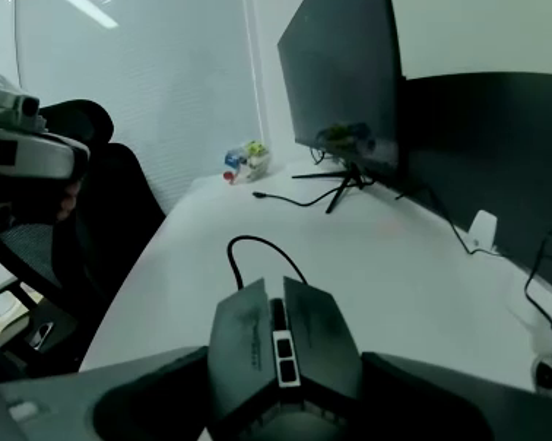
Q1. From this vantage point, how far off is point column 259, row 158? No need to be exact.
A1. about 791 millimetres

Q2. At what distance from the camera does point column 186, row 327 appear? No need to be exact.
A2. about 241 millimetres

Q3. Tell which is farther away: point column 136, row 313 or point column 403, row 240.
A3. point column 403, row 240

